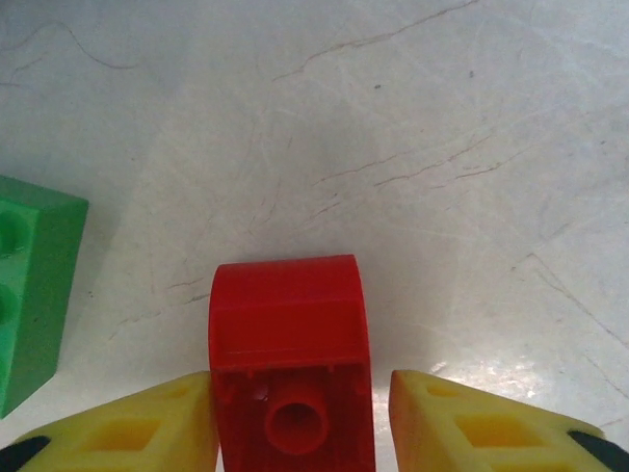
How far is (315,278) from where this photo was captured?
8.8cm

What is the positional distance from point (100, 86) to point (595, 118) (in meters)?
0.11

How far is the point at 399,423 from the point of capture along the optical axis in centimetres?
8.5

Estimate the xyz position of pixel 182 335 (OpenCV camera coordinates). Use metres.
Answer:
(-0.033, 0.025, 0.102)

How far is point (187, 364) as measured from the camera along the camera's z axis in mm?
104

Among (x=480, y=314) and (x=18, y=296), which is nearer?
(x=18, y=296)

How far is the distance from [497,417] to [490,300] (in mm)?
38

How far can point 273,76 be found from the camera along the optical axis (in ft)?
0.30

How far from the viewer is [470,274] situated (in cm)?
10.1

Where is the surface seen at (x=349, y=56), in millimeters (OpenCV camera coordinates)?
(8, -40, 92)

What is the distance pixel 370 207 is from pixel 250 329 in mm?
40

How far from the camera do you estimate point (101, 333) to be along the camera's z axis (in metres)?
0.10

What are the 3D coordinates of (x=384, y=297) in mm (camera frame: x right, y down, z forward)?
(17, 15, 102)

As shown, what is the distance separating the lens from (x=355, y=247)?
0.10m

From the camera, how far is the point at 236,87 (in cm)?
9.2

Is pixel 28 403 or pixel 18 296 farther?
pixel 28 403

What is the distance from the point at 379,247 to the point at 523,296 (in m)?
0.04

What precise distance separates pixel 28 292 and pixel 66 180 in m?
0.03

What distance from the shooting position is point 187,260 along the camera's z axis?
99 millimetres

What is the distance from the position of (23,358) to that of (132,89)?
0.211 feet
